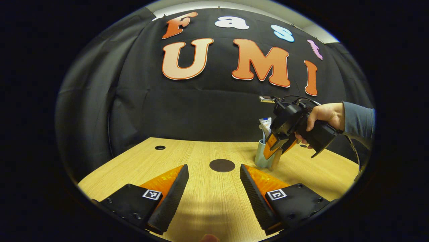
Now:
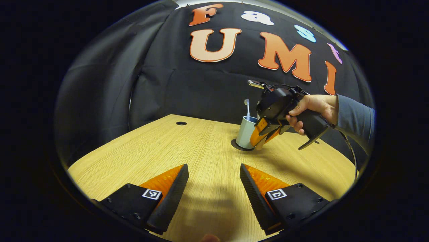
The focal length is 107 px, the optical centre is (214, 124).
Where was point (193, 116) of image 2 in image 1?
[172, 138]
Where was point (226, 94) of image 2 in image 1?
[202, 113]
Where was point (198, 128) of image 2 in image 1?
[177, 152]
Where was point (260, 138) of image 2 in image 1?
moved
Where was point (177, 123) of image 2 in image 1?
[155, 147]
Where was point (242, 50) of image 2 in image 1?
[214, 62]
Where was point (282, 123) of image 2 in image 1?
moved
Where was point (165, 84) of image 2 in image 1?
[141, 107]
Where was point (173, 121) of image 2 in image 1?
[153, 144]
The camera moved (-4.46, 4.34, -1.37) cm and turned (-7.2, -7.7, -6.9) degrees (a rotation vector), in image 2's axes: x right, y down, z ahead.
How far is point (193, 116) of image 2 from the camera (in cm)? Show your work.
Match in image 1: (172, 138)
Lens distortion: small
Without the rotation = (172, 138) rotated by (7.2, 7.7, 6.9) degrees = (188, 120)
Shift in x = 188 - 193 = -5 px, too small to triangulate
Depth ≈ 66.7 cm
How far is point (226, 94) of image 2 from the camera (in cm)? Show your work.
Match in image 1: (202, 113)
Lens distortion: too large to triangulate
Depth ≈ 59.6 cm
